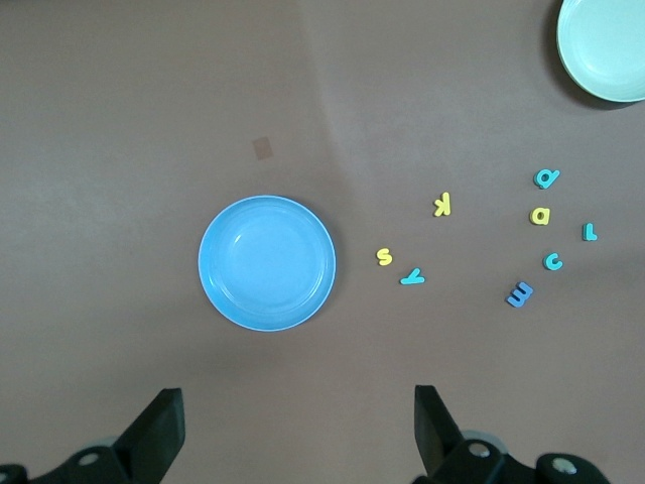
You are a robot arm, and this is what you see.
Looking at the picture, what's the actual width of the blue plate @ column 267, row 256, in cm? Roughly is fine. 20 cm
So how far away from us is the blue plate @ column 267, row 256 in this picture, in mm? 580 mm
